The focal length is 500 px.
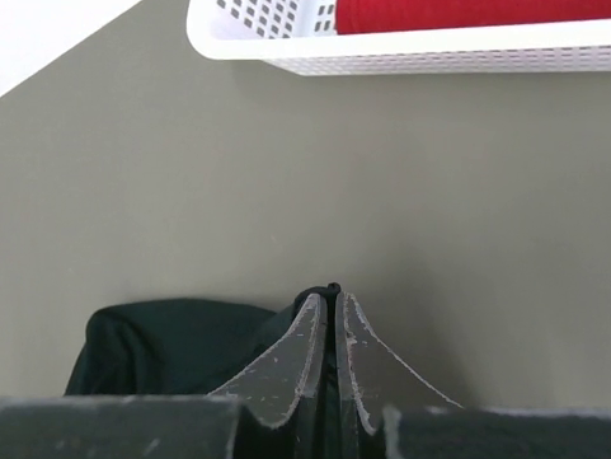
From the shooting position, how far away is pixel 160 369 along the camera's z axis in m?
0.44

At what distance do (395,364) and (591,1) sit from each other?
315 mm

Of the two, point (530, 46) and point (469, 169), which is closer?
point (530, 46)

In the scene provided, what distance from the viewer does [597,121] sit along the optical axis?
1.078 feet

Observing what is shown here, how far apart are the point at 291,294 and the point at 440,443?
1.244 ft

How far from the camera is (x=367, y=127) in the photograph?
1.344 feet

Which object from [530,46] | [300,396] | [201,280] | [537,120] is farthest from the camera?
[201,280]

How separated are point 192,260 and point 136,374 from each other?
0.11 m

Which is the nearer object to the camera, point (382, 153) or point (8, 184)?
point (382, 153)

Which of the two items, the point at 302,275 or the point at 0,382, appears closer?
the point at 302,275

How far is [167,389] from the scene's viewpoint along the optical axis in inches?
16.77

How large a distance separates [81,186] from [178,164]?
0.431 ft

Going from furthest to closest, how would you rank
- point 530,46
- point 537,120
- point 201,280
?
point 201,280 > point 537,120 > point 530,46

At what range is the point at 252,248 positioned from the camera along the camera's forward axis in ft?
1.43

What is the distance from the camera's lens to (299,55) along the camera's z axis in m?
0.33

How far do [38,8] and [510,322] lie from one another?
57.1 centimetres

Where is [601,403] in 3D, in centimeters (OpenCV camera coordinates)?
(18.4, 10.8, 29.2)

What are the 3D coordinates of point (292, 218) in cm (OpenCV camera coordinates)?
(-1.0, -0.9, 42.3)

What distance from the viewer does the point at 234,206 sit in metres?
0.45

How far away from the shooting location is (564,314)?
31.2 cm

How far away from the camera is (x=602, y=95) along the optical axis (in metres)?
0.33

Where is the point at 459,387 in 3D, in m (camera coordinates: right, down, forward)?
(0.106, 0.109, 0.333)

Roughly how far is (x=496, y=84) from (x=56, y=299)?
1.547ft
